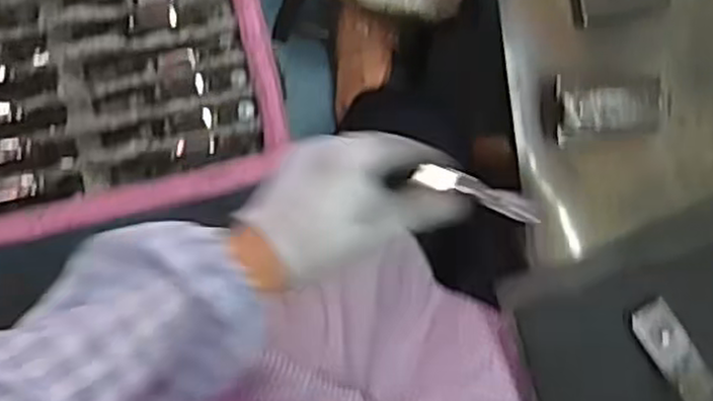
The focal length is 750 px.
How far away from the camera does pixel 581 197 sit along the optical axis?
53.1cm

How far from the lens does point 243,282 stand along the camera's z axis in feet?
1.38

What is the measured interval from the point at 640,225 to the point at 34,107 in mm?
567

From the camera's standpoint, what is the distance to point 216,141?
0.77 metres

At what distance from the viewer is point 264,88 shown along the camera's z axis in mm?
728

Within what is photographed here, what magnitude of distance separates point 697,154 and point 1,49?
0.63 m

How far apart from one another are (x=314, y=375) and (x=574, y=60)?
0.30 m

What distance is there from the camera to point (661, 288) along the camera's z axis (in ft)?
1.75

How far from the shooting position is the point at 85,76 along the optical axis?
0.76m

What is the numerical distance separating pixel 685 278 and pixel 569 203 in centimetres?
10.3

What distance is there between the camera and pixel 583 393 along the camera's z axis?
55.9 cm

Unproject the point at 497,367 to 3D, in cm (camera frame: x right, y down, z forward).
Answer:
(11.4, 13.3, 59.7)

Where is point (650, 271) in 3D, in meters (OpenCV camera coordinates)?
(0.213, 0.052, 0.535)

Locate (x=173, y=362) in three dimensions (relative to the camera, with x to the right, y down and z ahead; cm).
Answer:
(-10.5, 9.3, 43.6)

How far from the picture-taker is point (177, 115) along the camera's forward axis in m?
0.76

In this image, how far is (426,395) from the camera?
0.61 meters

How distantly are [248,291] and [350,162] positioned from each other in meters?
0.09

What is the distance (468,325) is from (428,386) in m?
0.06
